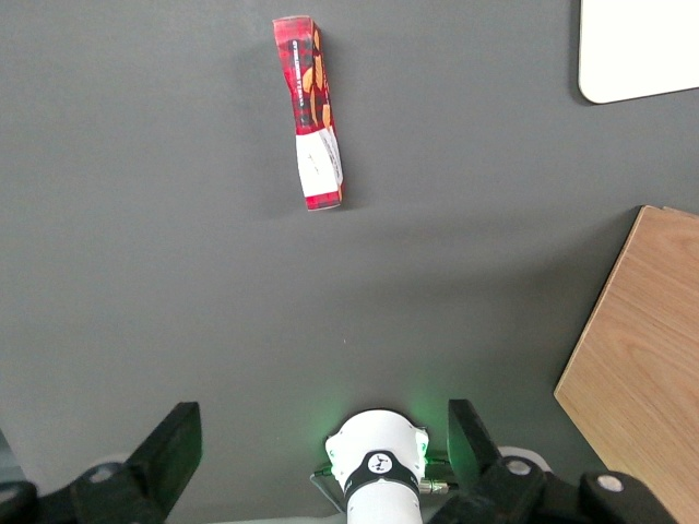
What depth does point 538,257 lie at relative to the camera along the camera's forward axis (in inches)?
25.38

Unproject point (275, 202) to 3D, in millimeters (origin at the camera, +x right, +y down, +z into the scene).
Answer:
(-110, -94, 608)

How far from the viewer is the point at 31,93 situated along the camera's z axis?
21.63 inches

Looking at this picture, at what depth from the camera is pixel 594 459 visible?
0.798 m

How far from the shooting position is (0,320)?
670 millimetres

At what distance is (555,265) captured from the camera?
0.651 meters

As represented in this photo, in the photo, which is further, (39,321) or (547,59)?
(39,321)

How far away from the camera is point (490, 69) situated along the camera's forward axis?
0.547 meters

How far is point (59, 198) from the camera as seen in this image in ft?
1.969

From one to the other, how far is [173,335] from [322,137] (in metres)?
0.416

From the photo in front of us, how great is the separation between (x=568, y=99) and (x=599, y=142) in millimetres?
76

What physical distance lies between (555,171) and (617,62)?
5.88 inches

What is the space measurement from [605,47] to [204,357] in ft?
2.395

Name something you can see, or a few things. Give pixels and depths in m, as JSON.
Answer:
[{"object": "tray", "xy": [639, 49], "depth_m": 0.536}, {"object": "box", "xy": [310, 114], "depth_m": 0.471}]

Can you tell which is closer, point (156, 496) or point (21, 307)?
point (156, 496)

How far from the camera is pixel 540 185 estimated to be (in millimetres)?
604

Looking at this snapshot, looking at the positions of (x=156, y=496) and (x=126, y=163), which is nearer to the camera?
(x=156, y=496)

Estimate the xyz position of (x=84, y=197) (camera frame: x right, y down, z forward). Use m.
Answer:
(-0.382, -0.101, 0.600)
